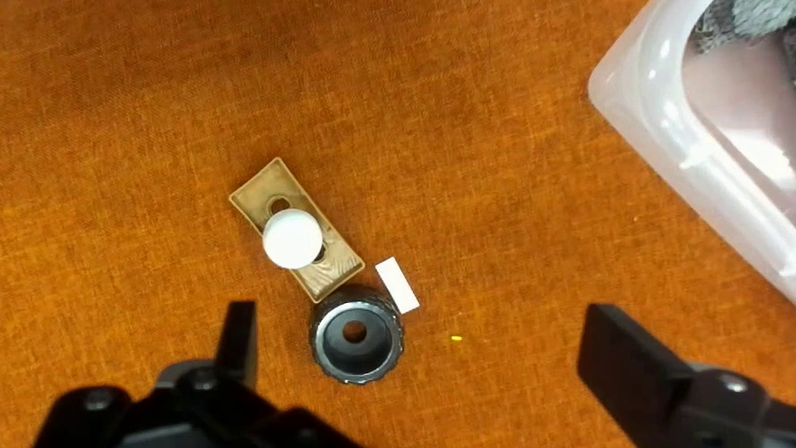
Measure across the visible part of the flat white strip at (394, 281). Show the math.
Physical span: about 3.9 cm
Endpoints: (383, 261), (411, 311)
Apparent span = sqrt((411 - 383)^2 + (311 - 261)^2) = 57 px
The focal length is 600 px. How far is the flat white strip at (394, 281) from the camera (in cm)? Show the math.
Depth = focal length * physical span / apparent span = 600 * 3.9 / 57 = 41.1 cm
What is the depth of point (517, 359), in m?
0.41
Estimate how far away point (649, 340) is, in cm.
13.4
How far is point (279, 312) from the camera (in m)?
0.40
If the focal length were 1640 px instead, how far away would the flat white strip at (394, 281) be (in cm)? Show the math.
Depth = focal length * physical span / apparent span = 1640 * 3.9 / 57 = 112.2 cm
